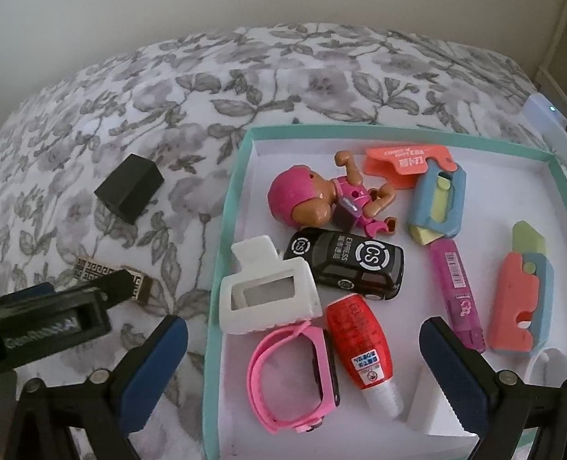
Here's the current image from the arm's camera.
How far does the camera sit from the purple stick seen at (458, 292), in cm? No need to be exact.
From where the picture was taken, the purple stick seen at (458, 292) is about 14 cm away.
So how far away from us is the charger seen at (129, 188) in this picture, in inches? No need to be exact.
The charger seen at (129, 188) has a depth from the camera of 8 in.
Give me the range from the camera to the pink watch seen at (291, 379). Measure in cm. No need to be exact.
The pink watch seen at (291, 379) sits 15 cm from the camera.
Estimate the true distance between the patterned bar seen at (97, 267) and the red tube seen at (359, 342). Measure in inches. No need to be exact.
The red tube seen at (359, 342) lies at a distance from the patterned bar seen at (97, 267) of about 8 in.
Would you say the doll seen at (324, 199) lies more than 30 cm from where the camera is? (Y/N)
N.
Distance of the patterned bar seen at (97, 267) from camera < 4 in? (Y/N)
N.
